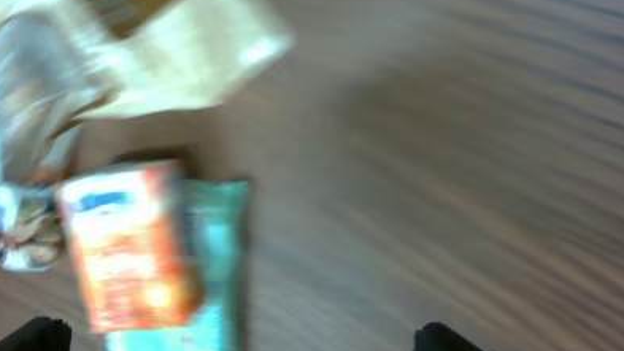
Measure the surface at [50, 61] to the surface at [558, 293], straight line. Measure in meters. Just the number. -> 0.243
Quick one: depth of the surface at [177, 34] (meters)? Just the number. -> 0.214
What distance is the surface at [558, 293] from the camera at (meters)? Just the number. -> 0.230
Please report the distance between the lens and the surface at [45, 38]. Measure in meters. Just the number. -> 0.214
